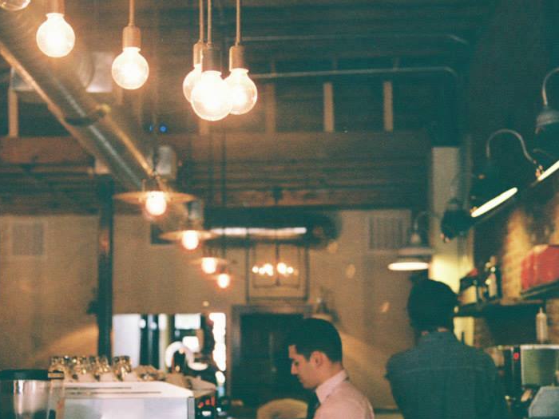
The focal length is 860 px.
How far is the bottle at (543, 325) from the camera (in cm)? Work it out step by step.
Endpoints: (541, 307), (543, 343)
True span: about 22.1 cm
Span in the image = sqrt((543 - 541)^2 + (343 - 307)^2) = 36 px
Distance = focal length * true span / span in the image = 860 * 22.1 / 36 = 527.9 cm
